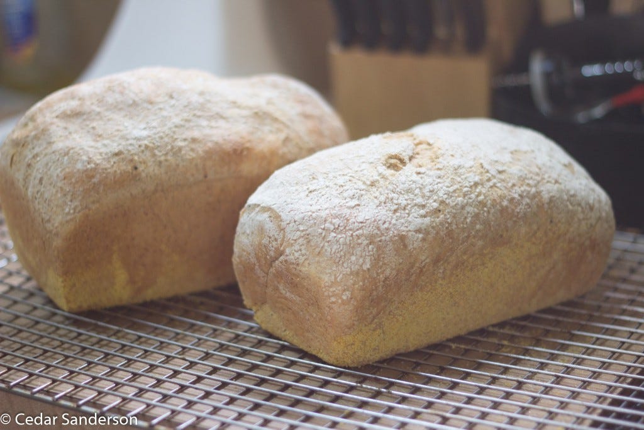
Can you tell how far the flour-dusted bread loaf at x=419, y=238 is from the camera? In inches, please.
25.4 inches
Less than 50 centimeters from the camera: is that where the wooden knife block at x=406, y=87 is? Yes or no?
No
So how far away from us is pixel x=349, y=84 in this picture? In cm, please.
100.4 centimeters
